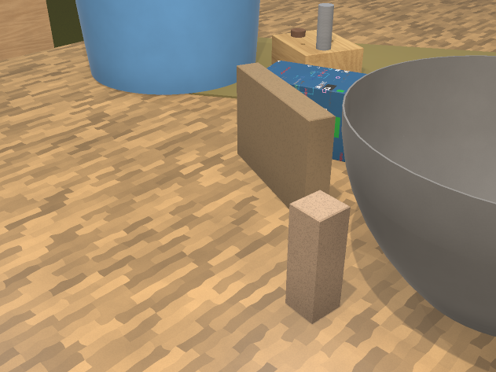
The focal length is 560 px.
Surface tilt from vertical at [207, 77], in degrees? 4
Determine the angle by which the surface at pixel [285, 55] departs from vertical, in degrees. 0
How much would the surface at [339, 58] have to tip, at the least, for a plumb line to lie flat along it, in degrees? 0
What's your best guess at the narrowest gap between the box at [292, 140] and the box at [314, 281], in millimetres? 80
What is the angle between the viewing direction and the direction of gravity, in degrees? 60
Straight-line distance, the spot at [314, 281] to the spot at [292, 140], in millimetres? 143
